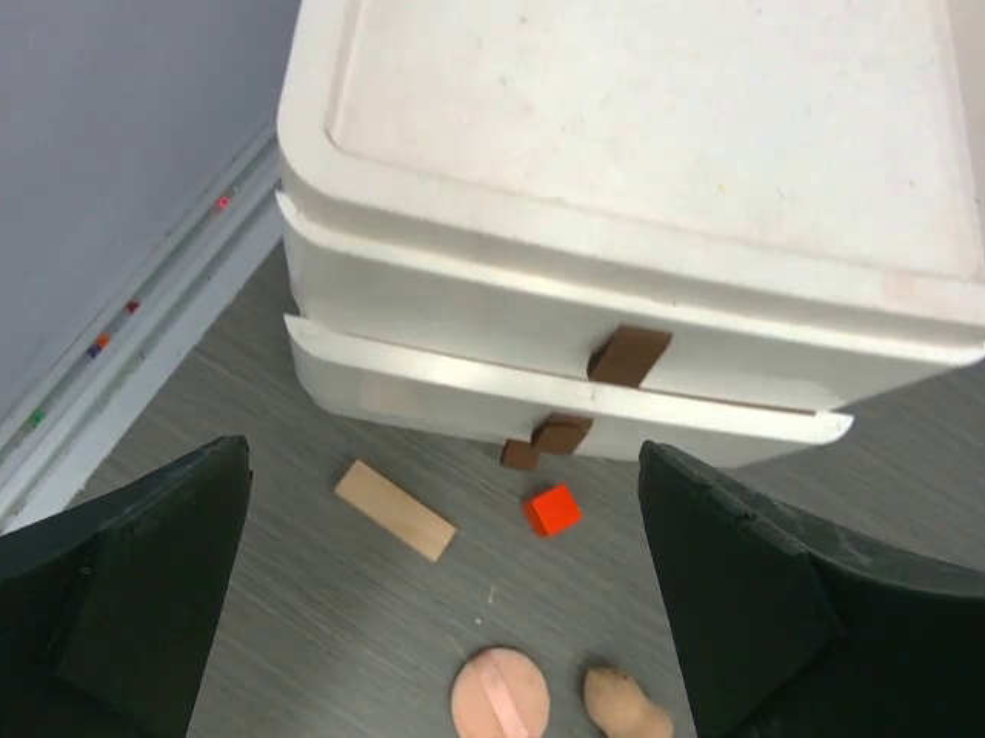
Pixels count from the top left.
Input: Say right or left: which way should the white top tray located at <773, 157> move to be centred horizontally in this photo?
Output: Left
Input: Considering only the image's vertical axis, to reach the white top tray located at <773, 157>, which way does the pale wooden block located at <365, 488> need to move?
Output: Up
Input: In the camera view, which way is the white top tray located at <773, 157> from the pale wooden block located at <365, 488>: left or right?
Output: Right
